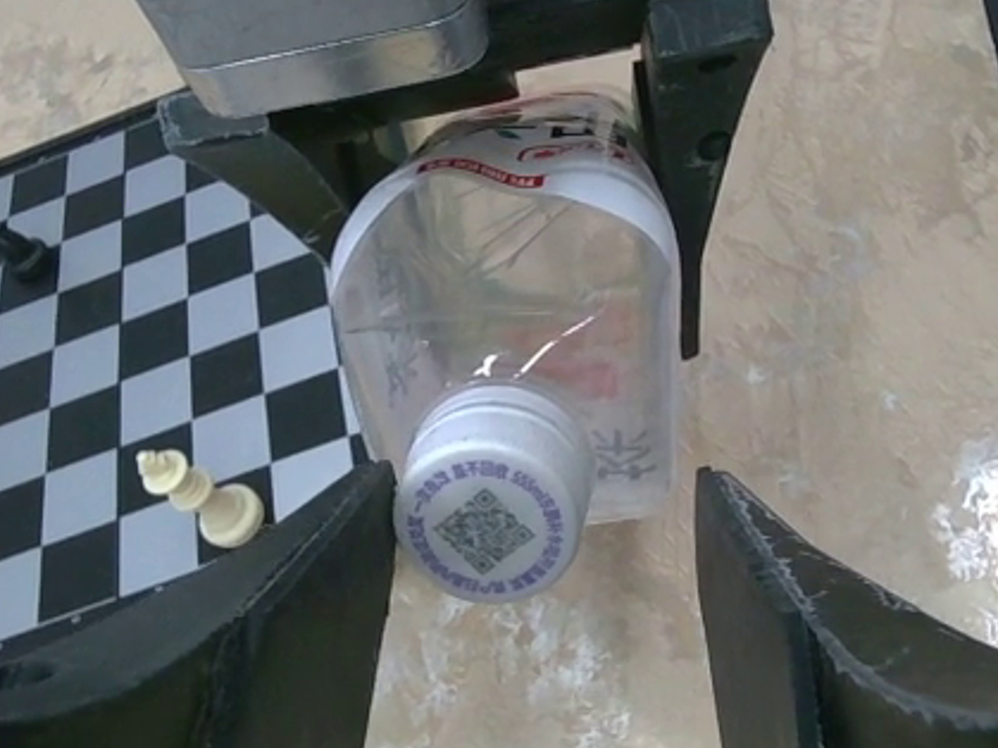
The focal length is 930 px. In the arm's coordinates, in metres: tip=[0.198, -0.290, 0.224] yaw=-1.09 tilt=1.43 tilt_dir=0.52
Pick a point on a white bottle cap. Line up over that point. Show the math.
White bottle cap: at (496, 501)
Going straight down, the gripper lands at: (542, 496)
Error right in the image ≈ -0.005 m
Error up in the image ≈ -0.004 m
Image right, in the arm's axes = (cos(yaw), sin(yaw)) = (cos(-1.09), sin(-1.09)) = (0.462, -0.887)
Image up, in the arm's axes = (-sin(yaw), cos(yaw)) = (0.887, 0.462)
Move = error right × image right + error up × image up = -0.005 × (0.462, -0.887) + (-0.004) × (0.887, 0.462) = (-0.006, 0.003) m
New position = tip + move = (0.198, -0.290) + (-0.006, 0.003) = (0.192, -0.287) m
Length of the move = √((-0.006)² + 0.003²) = 0.007 m
Already lined up (within 0.02 m)? 0.007 < 0.02, so yes
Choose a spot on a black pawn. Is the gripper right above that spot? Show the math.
Black pawn: at (10, 241)
Going straight down, the gripper lands at: (542, 496)
Error right in the image ≈ -0.338 m
Error up in the image ≈ 0.242 m
Image right, in the arm's axes = (cos(yaw), sin(yaw)) = (cos(-1.09), sin(-1.09)) = (0.462, -0.887)
Image up, in the arm's axes = (-sin(yaw), cos(yaw)) = (0.887, 0.462)
Move = error right × image right + error up × image up = -0.338 × (0.462, -0.887) + 0.242 × (0.887, 0.462) = (0.058, 0.412) m
New position = tip + move = (0.198, -0.290) + (0.058, 0.412) = (0.256, 0.122) m
Length of the move = √(0.058² + 0.412²) = 0.416 m
Lined up (within 0.02 m)? 0.416 ≥ 0.02, so no
